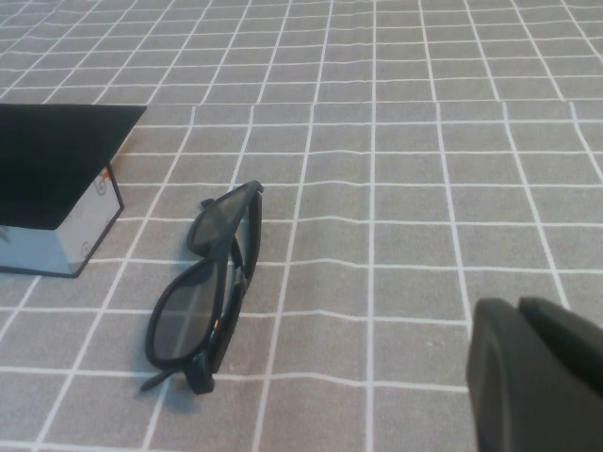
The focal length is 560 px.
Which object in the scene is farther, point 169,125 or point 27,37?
point 27,37

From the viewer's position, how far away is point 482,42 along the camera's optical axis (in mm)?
549

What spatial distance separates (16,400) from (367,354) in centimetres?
16.8

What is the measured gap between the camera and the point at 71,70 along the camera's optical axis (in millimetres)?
559

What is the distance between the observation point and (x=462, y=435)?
24.1cm

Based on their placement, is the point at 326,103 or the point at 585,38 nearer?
the point at 326,103

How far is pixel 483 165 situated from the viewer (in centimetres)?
39.3

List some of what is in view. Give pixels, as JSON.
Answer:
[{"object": "glasses", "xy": [203, 288]}]

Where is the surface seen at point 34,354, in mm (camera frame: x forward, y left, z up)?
(289, 131, -62)

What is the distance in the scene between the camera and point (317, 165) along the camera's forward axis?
1.329ft

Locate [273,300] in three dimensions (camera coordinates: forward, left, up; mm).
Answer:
(307, 11, -37)

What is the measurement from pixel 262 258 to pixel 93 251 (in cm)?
10.5

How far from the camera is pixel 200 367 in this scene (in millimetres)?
256

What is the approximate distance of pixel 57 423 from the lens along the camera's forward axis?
0.258 meters

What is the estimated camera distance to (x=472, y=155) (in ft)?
1.319

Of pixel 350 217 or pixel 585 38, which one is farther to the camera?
pixel 585 38

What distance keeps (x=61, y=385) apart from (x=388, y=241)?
7.56 inches

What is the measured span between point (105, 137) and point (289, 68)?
0.217 metres
